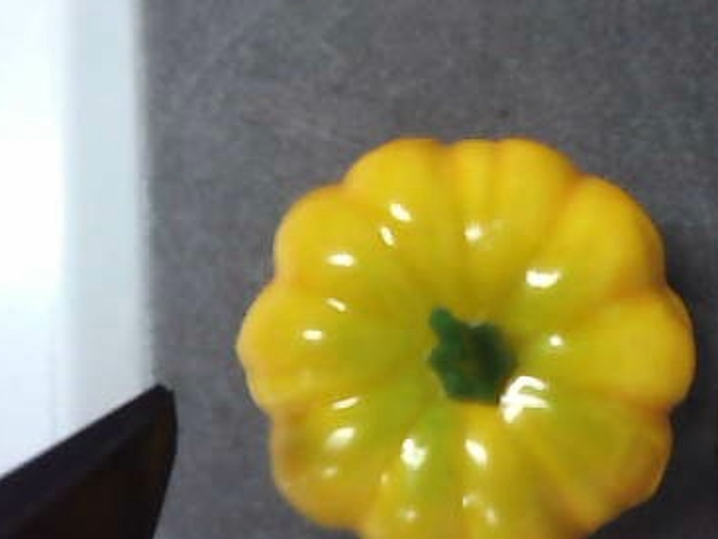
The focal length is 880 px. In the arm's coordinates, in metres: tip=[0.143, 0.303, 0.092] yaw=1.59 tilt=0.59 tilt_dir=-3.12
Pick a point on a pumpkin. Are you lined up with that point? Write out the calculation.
Pumpkin: at (469, 357)
Where the gripper would land: (453, 412)
Error right in the picture ≈ 0.002 m
Error up in the picture ≈ 0.008 m
Picture right, in the arm's axes = (cos(yaw), sin(yaw)) = (cos(1.59), sin(1.59)) = (-0.019, 1.000)
Picture up, in the arm's axes = (-sin(yaw), cos(yaw)) = (-1.000, -0.019)
Move = error right · picture right + error up · picture up = 0.002 · (-0.019, 1.000) + 0.008 · (-1.000, -0.019) = (-0.008, 0.002) m
New position = tip + move = (0.143, 0.303) + (-0.008, 0.002) = (0.135, 0.305) m
Distance to move = √((-0.008)² + 0.002²) = 0.008 m
Lined up (within 0.02 m)? 0.008 < 0.02, so yes
